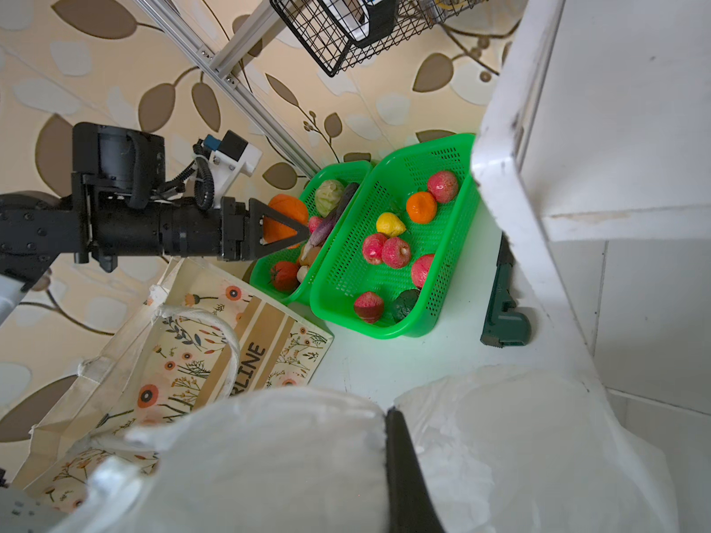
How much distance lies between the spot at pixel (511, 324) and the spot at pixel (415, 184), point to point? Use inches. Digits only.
15.0

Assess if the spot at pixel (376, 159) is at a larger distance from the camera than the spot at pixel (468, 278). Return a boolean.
true

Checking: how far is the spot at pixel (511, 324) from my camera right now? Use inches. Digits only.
14.8

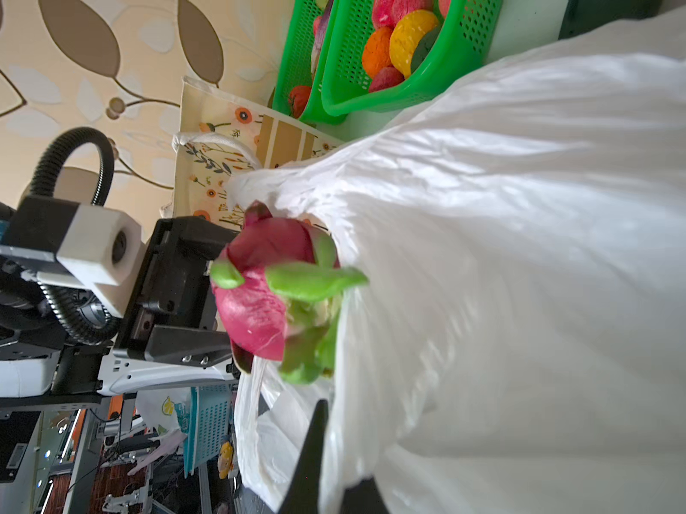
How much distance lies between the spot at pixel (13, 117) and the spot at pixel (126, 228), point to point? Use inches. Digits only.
25.0

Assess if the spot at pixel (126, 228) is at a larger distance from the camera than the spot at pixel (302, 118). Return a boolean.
false

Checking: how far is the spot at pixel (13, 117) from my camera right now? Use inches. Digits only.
19.7

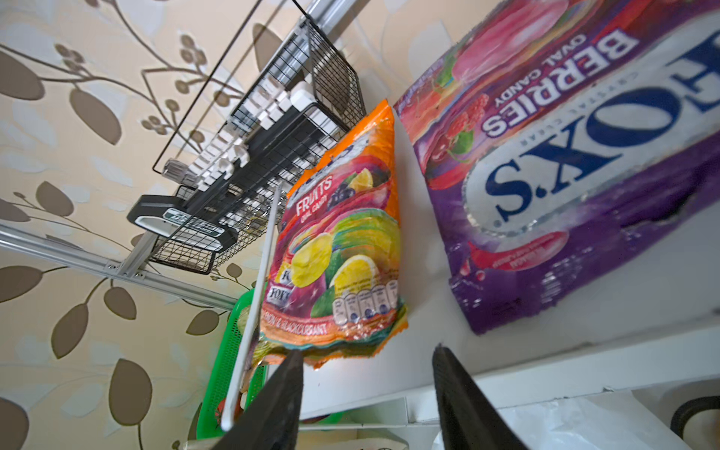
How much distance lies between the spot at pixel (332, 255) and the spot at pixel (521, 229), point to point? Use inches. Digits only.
3.7

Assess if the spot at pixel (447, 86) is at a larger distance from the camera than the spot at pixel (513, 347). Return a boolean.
true

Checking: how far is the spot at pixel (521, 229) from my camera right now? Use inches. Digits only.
3.6

